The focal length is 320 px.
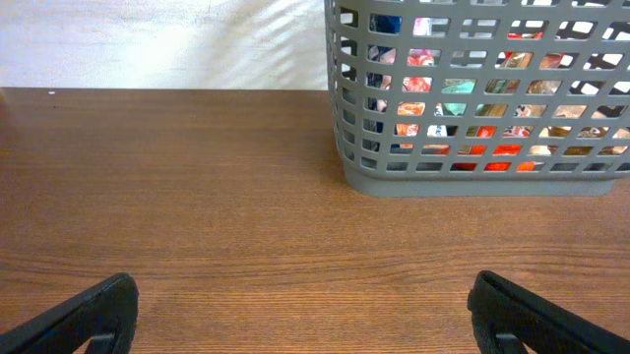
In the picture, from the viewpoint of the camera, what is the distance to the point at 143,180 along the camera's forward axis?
0.381m

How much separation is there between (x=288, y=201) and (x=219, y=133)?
18.4 centimetres

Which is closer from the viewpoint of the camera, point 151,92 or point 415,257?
point 415,257

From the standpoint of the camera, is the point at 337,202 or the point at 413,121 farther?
the point at 337,202

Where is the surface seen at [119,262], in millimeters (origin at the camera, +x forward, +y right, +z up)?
(287, -178, -76)

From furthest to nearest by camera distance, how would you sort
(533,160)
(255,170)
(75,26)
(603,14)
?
1. (75,26)
2. (255,170)
3. (533,160)
4. (603,14)

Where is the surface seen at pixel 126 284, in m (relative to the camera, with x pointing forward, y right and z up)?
(0.083, -0.050, -0.028)

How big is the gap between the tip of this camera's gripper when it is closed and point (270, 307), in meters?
0.182

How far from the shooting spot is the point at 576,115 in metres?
0.296

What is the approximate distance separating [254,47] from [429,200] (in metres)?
0.397

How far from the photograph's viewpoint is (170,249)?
30.1 cm

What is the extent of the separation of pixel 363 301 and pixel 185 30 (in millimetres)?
515

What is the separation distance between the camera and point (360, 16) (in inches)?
9.32

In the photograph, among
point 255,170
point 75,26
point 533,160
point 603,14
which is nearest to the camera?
point 603,14

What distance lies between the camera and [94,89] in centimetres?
58.5

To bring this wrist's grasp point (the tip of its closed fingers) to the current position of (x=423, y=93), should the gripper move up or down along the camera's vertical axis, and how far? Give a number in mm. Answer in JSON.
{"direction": "up", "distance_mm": 103}

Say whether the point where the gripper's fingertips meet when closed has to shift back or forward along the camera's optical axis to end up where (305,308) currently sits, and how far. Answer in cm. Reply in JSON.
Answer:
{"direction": "forward", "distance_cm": 16.4}

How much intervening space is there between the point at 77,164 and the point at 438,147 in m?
0.434

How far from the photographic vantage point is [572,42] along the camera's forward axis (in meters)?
0.241

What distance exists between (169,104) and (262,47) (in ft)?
0.614

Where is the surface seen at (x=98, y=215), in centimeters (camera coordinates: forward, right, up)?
(33.2, -22.7, -3.9)

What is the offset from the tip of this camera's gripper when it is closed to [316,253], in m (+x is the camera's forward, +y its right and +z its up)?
(0.208, 0.002, -0.037)

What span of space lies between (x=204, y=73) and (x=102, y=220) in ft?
1.144

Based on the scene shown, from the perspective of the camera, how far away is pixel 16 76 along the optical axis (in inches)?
22.71

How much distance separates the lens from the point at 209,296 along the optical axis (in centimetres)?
26.4

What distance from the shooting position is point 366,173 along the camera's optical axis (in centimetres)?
34.3
